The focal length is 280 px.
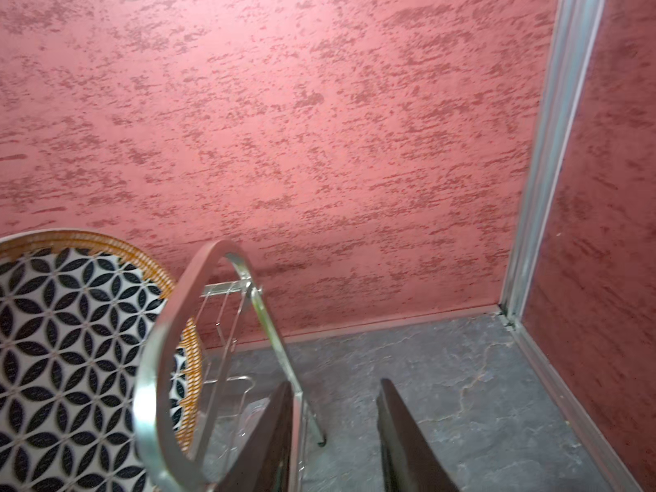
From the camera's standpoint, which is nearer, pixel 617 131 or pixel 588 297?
pixel 617 131

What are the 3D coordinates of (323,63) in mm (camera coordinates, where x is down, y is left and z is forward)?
(-235, 6, 375)

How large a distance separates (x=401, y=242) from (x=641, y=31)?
384 mm

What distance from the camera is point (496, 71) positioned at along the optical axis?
0.39 metres

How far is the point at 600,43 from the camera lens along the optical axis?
1.112ft

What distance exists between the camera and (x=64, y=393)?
19.4 centimetres

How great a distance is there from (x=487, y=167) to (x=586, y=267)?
20.7cm

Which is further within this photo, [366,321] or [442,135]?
[366,321]

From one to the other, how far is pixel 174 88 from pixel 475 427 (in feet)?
2.17

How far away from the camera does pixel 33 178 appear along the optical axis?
454mm

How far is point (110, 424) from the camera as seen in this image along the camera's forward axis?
0.706 ft

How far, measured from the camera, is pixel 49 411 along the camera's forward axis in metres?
0.18

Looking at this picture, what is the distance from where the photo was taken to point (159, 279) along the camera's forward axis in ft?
0.85

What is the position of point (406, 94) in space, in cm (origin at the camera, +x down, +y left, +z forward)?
(-21.0, -11.5, 40.0)

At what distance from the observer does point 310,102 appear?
1.315 ft

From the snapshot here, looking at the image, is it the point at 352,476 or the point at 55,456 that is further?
the point at 352,476

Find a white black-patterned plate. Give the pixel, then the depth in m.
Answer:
(40, 354), 0.186 m

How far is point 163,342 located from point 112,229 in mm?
473
